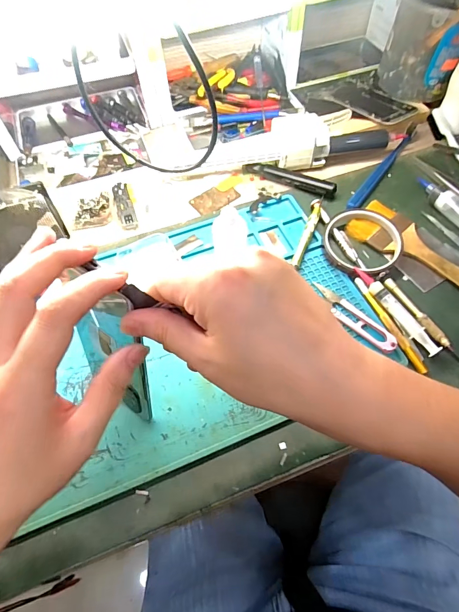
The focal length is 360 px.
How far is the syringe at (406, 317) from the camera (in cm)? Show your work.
Opposite edges: (371, 283), (436, 354)
Actual span across the view ≈ 9.6 cm
Span in pixels = √((436 − 371)² + (354 − 283)²) = 96 px
Depth = focal length × actual span / span in pixels = 360 × 9.6 / 96 = 36.0 cm
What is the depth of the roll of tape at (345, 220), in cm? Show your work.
Opposite edges: (322, 242), (403, 242)
Actual span across the view ≈ 9.2 cm
Span in pixels = 403 − 322 = 81 px
Depth = focal length × actual span / span in pixels = 360 × 9.2 / 81 = 40.9 cm
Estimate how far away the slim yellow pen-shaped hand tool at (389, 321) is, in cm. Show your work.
Opposite edges: (358, 277), (426, 374)
Actual span across the view ≈ 11.9 cm
Span in pixels = √((426 − 358)² + (374 − 277)²) = 118 px
Depth = focal length × actual span / span in pixels = 360 × 11.9 / 118 = 36.3 cm
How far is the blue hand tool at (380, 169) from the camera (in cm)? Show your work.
Opposite edges: (410, 134), (350, 209)
Actual span across the view ≈ 12.9 cm
Span in pixels = √((410 − 350)² + (209 − 134)²) = 96 px
Depth = focal length × actual span / span in pixels = 360 × 12.9 / 96 = 48.4 cm
